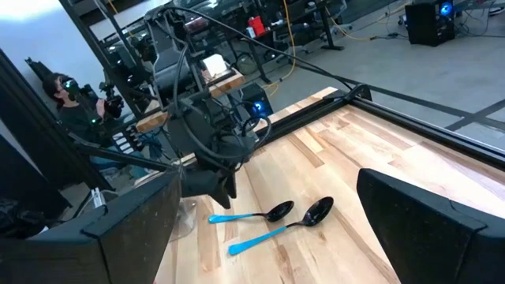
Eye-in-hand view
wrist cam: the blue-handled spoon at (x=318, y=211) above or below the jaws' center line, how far Down by 0.206 meters.
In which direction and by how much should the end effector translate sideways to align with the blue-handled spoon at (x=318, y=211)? Right by 0.104 meters.
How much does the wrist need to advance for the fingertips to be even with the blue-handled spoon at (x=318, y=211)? 0.269 meters.
